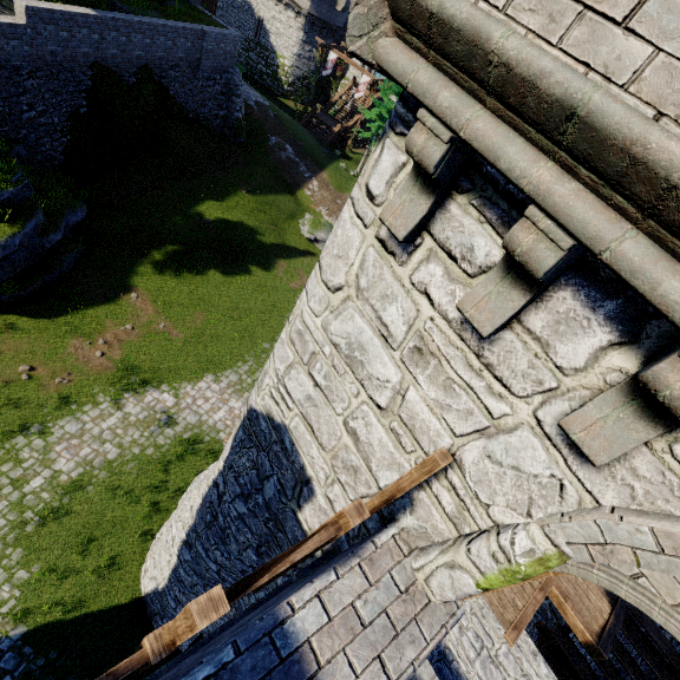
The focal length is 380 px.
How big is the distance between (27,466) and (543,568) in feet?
48.4

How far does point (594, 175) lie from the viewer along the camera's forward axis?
1810mm

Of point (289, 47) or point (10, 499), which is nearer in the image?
point (10, 499)

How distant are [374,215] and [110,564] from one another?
1313 cm

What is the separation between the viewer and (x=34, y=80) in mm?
15933

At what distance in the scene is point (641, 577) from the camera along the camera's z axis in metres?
2.89

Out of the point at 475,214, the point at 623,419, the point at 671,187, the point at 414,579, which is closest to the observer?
the point at 671,187

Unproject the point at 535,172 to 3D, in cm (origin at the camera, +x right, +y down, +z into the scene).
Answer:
(102, -87, 198)

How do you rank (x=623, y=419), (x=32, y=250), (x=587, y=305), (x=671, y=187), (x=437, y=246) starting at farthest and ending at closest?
(x=32, y=250), (x=437, y=246), (x=587, y=305), (x=623, y=419), (x=671, y=187)

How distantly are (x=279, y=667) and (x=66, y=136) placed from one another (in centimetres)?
2304

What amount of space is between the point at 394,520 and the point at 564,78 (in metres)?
3.72

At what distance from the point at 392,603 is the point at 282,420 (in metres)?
2.65

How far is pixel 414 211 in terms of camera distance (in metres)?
2.90

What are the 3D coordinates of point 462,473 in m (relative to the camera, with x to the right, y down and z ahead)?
(1.02, 1.12, 3.14)

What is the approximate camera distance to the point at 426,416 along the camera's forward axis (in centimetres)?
332

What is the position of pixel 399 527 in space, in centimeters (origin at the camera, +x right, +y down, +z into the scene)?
(59, 186, 372)

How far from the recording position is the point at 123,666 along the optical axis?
7.59ft

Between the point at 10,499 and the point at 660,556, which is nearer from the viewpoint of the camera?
the point at 660,556

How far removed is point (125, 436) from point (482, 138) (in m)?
15.1

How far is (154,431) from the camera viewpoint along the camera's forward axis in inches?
558

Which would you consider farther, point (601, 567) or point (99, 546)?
point (99, 546)

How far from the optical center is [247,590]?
1906 millimetres

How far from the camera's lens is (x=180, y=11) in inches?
878
